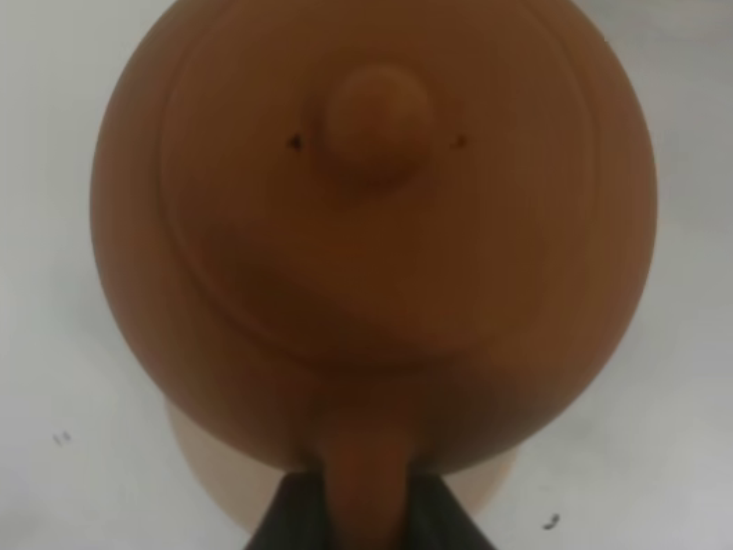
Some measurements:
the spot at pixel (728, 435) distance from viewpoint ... 9 inches.
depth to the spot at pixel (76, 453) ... 9 inches.
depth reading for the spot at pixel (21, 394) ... 9 inches.
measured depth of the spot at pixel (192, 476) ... 9 inches.
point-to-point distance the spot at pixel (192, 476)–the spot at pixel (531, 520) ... 4 inches.
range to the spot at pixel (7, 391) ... 9 inches.
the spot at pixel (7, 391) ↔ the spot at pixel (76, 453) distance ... 1 inch.
